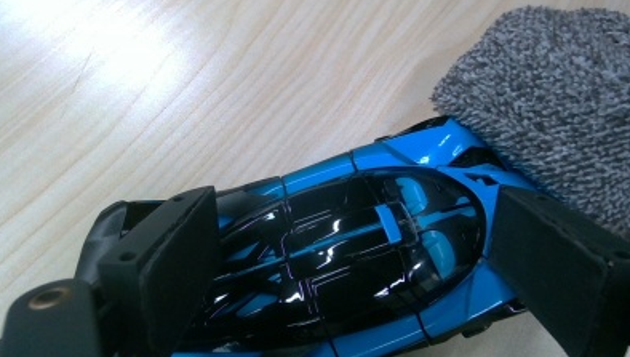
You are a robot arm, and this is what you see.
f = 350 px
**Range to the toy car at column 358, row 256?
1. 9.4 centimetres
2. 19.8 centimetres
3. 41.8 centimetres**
1.

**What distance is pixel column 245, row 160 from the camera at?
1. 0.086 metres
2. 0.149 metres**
2.

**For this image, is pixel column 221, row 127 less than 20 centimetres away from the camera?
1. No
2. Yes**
2.

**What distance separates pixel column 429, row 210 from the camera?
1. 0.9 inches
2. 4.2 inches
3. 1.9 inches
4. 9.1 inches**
2.

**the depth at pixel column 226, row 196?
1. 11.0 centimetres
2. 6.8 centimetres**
1.

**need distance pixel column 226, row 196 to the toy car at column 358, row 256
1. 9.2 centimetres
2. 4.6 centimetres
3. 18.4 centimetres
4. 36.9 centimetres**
2.

